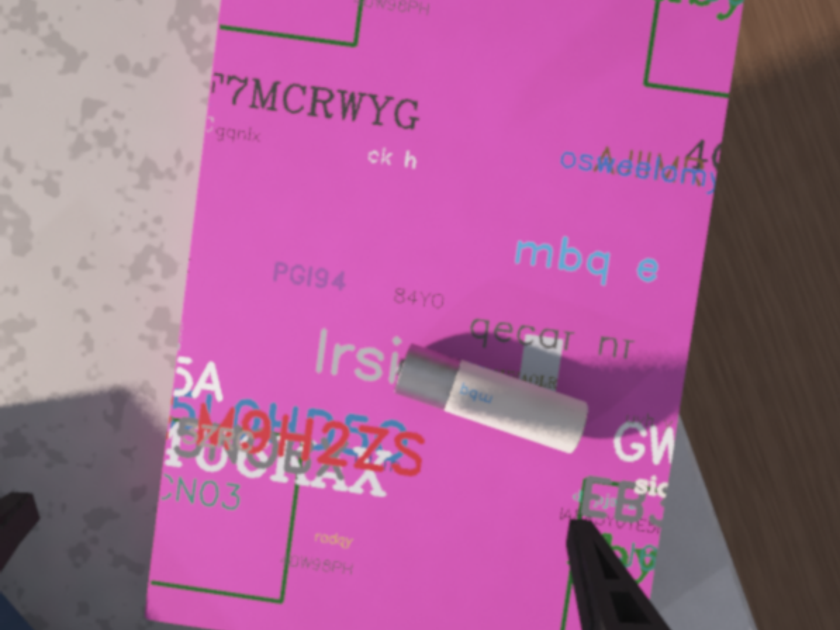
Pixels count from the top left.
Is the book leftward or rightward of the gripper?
right
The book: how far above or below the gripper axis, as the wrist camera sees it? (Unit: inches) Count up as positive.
1.3
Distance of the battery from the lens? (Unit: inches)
6.6
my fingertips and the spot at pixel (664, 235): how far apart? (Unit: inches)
4.7
